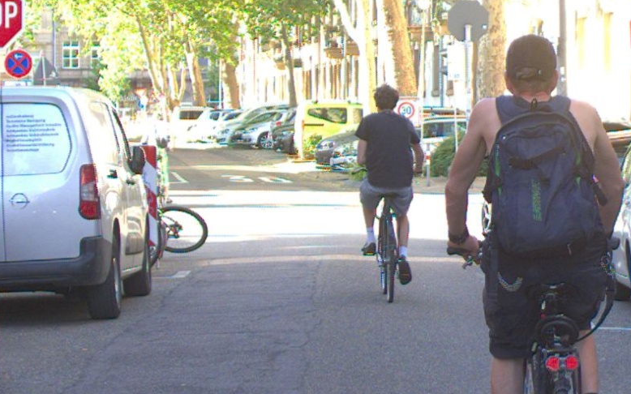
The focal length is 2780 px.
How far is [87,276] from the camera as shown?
20.8 metres

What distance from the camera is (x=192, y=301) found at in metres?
22.9

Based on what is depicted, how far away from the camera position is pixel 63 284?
21.9 meters

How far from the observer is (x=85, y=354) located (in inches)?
707

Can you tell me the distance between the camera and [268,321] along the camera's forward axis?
798 inches

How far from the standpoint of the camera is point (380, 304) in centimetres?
2212

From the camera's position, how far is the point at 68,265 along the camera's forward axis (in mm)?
20762

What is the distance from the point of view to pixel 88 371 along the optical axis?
16663 millimetres
